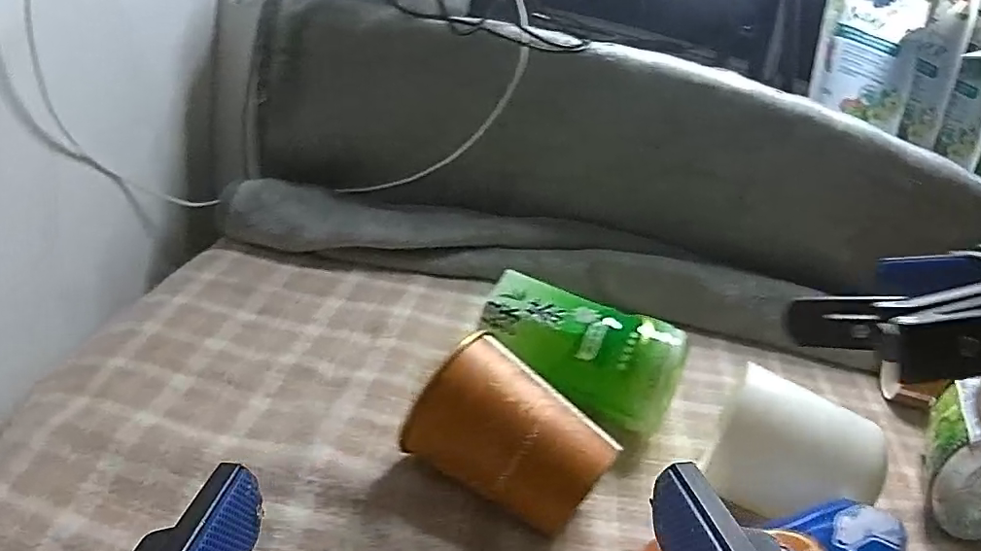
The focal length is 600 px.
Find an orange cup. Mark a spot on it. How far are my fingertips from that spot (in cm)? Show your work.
Where the fingertips would meet: pixel (456, 466), depth ≈ 13.1 cm
Orange cup: pixel (487, 420), depth ≈ 24.8 cm
Forward = object depth − fingertip depth = 24.8 − 13.1 = 11.7 cm
Right of the fingertips ≈ 1.3 cm
Down from the fingertips ≈ 1.1 cm
Straight-line distance = √(forward² + right² + down²) = √(11.7² + 1.3² + 1.1²) = 11.8 cm
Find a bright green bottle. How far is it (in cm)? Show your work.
Pixel: (612, 362)
Opposite edges: (482, 316), (675, 389)
Span in the image = √((675 − 482)² + (389 − 316)²) = 206 px
Actual span ≈ 11.3 cm
Distance from the camera = focal length × actual span / span in the image = 600 × 11.3 / 206 = 32.9 cm
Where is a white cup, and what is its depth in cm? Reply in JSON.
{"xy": [789, 451], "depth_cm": 25.2}
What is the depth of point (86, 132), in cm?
33.3
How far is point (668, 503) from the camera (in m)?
0.107
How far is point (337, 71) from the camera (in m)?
0.442
